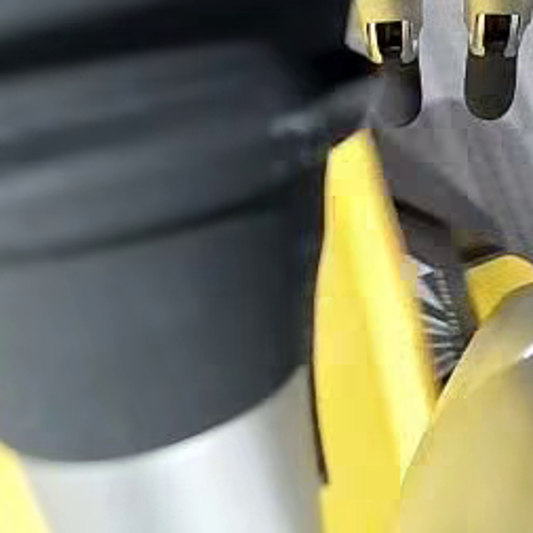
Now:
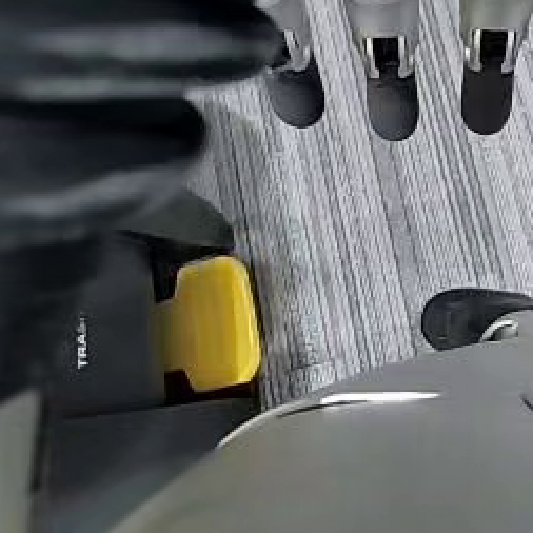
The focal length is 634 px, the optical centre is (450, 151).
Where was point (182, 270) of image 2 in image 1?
[468, 267]
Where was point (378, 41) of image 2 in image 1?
on the gripper
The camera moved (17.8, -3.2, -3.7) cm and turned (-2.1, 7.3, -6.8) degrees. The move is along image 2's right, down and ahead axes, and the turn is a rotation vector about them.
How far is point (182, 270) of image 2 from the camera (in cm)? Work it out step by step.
Same point in image 1: (468, 267)
Lens distortion: small
With the camera's turn undone = (468, 267) rotated by (2.1, -7.3, 6.8) degrees = (375, 240)
Parallax in x = 375 - 182 = 193 px
Pixels from centre = 375 - 450 = -75 px
Depth = (focal length * move right - pixels from centre * move ahead) / parallax = (634 * 17.8 - (-75) * (-3.7)) / 193 = (11285.2 - 277.5) / 193 = 11007.7 / 193 = 57.0 cm
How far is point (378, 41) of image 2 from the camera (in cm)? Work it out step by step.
Same point in image 1: it moves with the camera, so can't triangulate
Estimated depth ≈ 13.6 cm
